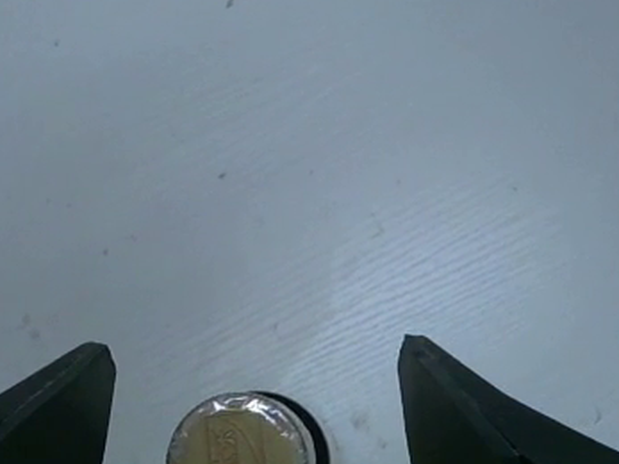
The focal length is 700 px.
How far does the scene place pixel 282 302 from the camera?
296 mm

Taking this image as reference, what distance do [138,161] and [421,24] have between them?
147 mm

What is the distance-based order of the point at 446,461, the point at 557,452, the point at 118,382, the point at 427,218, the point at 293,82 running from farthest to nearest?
the point at 293,82
the point at 427,218
the point at 118,382
the point at 446,461
the point at 557,452

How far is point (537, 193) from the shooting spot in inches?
12.20

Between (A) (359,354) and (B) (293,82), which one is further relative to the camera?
(B) (293,82)

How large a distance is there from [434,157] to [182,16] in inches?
5.45

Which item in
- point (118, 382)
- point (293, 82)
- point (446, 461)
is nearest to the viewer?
point (446, 461)

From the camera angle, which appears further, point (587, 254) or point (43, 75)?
point (43, 75)

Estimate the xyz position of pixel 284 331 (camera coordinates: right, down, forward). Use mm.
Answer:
(-11, 41, 292)

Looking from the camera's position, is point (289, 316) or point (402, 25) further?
point (402, 25)

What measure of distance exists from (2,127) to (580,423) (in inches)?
11.17

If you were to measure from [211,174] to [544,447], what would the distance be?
245 millimetres

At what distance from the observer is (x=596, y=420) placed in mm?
280

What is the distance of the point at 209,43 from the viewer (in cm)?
33.5

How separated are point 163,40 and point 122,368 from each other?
6.16 inches

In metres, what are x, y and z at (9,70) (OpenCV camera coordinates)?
(-0.144, -0.077, 0.333)

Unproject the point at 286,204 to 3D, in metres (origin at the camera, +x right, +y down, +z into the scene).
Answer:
(-0.011, -0.012, 0.310)

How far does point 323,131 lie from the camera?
320 mm

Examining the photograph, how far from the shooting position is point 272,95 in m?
0.326

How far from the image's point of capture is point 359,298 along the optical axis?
296 mm

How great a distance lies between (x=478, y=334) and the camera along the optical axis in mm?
291

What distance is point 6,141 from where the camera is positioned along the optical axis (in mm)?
321
